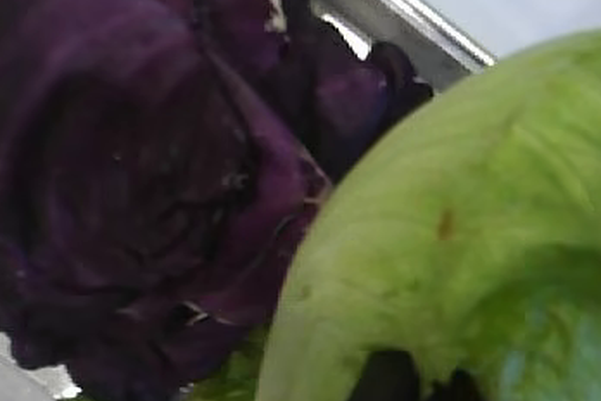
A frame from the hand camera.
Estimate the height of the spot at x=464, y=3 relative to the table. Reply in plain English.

It's 0.0 centimeters up.

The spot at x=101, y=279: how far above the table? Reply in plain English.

It's 3.9 centimeters up.

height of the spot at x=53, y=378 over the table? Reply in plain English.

It's 0.0 centimeters up.

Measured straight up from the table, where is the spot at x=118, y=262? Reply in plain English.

Its height is 4.0 centimeters.

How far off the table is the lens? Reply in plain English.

The camera is at 21.7 centimeters.

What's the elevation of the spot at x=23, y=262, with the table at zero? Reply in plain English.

It's 3.7 centimeters up.

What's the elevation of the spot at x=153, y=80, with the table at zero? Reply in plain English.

It's 4.5 centimeters up.

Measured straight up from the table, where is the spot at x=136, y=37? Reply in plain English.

It's 4.6 centimeters up.

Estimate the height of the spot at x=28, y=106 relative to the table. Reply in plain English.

Its height is 4.5 centimeters.

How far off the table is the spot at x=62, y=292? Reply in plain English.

Its height is 3.7 centimeters.

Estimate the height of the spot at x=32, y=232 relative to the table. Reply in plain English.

It's 3.8 centimeters up.

